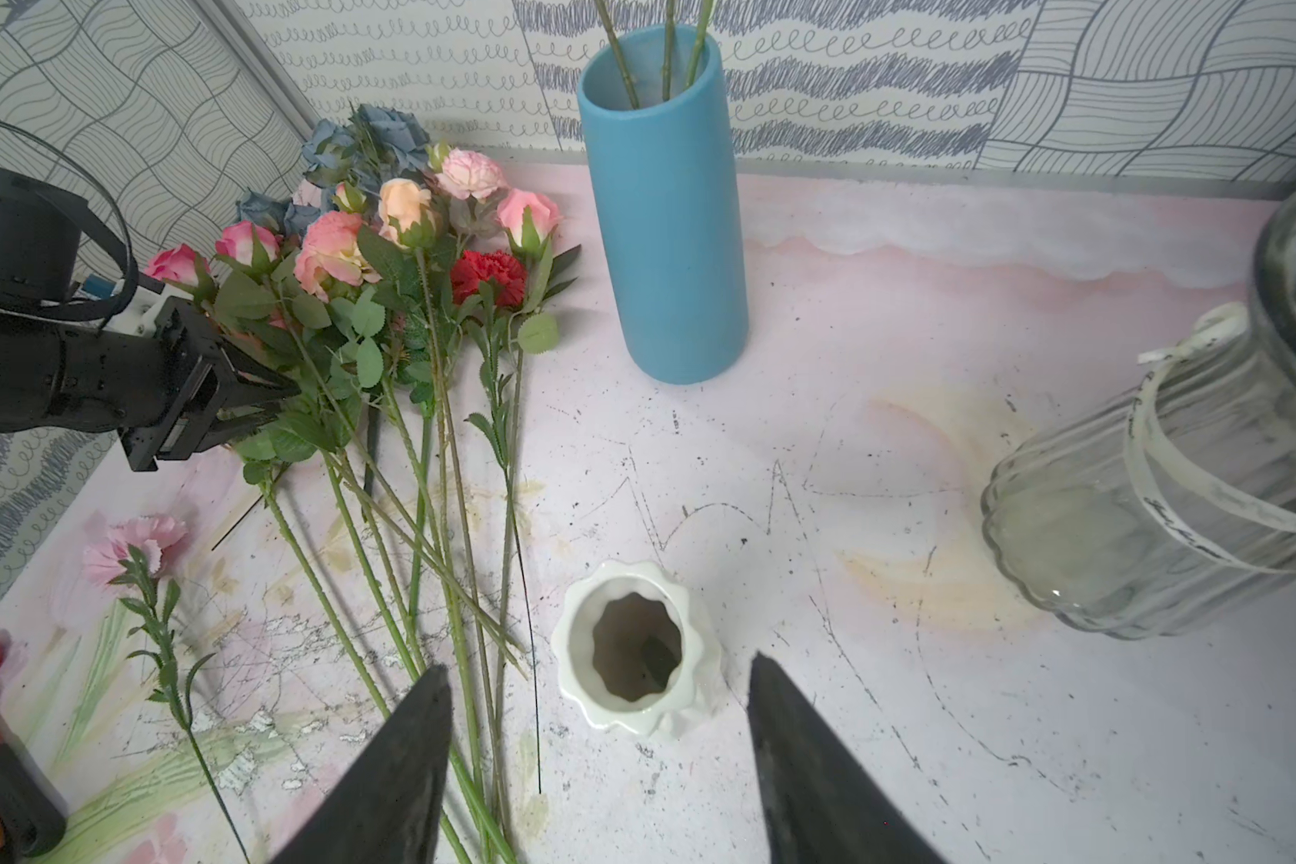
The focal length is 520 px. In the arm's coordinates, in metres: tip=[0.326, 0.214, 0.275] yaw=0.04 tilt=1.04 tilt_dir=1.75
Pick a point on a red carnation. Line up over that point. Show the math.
Red carnation: at (490, 275)
Spot straight below the gripper: (655, 713)
Offset right in the image ~ -0.141 m
Offset up in the image ~ 0.313 m
Image right, in the arm's axes = (cos(yaw), sin(yaw)) = (cos(0.04), sin(0.04)) = (0.999, 0.040)
Image up, in the arm's axes = (-sin(yaw), cos(yaw)) = (-0.040, 0.999)
Move = offset right * image right + offset up * image up = -0.141 * (0.999, 0.040) + 0.313 * (-0.040, 0.999) = (-0.153, 0.307) m
New position = tip + move = (0.326, 0.214) + (-0.153, 0.307) = (0.173, 0.521) m
Distance to move = sqrt((-0.153)**2 + 0.307**2) = 0.343 m
Already lined up (within 0.02 m)? 0.343 >= 0.02, so no
